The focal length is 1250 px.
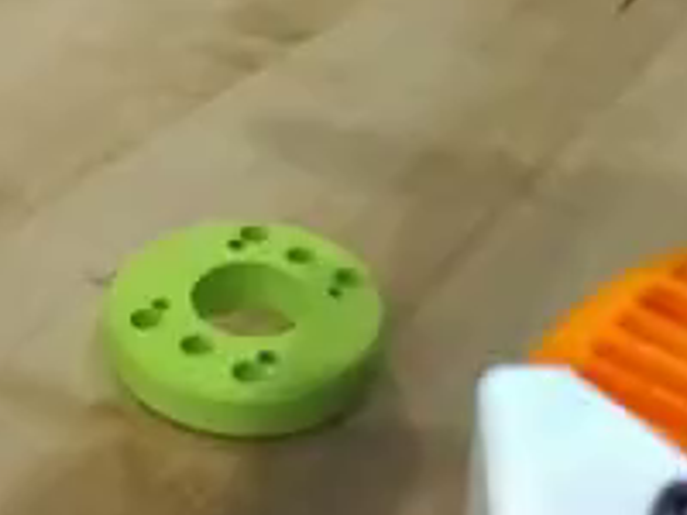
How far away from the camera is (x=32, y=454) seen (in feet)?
1.234

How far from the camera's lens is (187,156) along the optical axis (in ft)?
1.668

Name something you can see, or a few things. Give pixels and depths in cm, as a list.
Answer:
- lime-green disc (245, 327): 42.2 cm

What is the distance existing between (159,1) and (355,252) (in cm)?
20.9

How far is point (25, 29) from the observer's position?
0.574m

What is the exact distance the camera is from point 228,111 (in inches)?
21.16

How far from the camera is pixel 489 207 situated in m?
0.503

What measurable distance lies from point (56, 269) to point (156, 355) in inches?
3.02

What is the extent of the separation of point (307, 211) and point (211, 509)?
15.3 cm

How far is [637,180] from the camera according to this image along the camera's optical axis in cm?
52.9

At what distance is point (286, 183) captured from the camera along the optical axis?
0.500 meters

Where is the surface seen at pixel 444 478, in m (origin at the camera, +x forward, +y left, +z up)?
(0.385, -0.031, -0.068)

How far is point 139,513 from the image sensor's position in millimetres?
363

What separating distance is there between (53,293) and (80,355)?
3.3 centimetres

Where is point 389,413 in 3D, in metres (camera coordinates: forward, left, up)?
(0.404, -0.015, -0.050)
